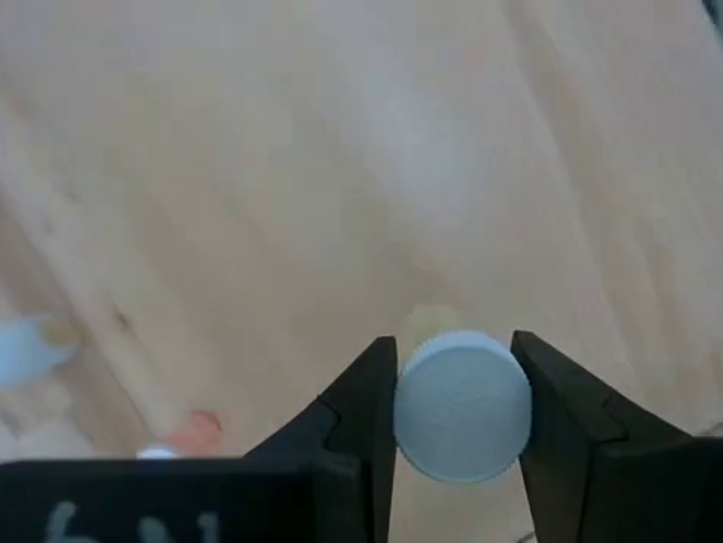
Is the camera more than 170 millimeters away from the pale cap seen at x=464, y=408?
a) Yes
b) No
b)
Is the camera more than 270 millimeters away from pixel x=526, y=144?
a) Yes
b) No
b)
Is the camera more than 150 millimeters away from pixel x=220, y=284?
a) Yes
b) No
a)
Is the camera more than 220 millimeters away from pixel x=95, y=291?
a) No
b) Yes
b)
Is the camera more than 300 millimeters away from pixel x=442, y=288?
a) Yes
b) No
b)
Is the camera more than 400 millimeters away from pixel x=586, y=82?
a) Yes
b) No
b)
